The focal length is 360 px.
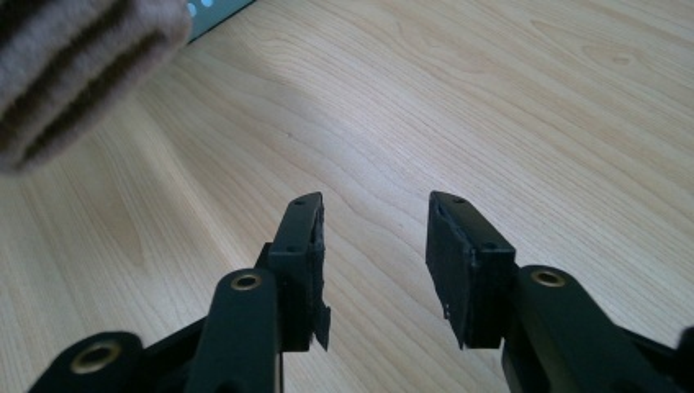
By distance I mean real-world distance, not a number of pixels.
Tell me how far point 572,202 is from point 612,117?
0.214 feet

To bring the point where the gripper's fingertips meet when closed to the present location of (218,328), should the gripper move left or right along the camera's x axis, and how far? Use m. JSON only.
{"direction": "left", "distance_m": 0.030}

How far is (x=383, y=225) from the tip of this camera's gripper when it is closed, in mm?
79

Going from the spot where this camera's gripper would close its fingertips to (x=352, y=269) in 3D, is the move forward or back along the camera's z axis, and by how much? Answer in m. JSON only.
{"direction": "forward", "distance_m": 0.069}

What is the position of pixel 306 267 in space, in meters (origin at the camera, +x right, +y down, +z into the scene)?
(-0.008, 0.015, 0.074)

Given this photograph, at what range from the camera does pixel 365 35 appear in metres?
0.261

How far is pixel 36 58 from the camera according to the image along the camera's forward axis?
0.092 m

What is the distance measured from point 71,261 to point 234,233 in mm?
96

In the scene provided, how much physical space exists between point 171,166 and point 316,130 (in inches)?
3.74

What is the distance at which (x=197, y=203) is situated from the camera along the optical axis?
0.209 m

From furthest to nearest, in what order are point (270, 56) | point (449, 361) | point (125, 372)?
point (270, 56) → point (449, 361) → point (125, 372)

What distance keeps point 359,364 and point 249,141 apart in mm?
146

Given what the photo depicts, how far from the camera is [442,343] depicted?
0.527ft

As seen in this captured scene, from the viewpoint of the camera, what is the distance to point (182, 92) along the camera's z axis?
25.5 cm

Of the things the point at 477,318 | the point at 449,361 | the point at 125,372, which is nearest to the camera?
the point at 125,372

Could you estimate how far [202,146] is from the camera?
229 millimetres

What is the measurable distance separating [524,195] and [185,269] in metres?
0.186

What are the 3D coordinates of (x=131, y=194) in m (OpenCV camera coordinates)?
(-0.132, -0.001, 0.218)

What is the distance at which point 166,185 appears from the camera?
0.715 feet

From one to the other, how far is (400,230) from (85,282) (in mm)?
174

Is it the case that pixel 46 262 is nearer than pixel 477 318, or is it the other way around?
pixel 477 318

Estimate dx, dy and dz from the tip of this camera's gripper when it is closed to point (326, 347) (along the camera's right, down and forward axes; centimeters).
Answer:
(-1.8, 6.3, 5.0)

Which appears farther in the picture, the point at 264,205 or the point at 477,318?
the point at 264,205

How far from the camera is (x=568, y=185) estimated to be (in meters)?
0.189

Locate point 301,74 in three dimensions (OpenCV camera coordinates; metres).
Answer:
(-0.031, -0.085, 0.250)

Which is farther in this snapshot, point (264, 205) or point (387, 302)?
point (264, 205)

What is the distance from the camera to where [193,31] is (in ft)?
0.893
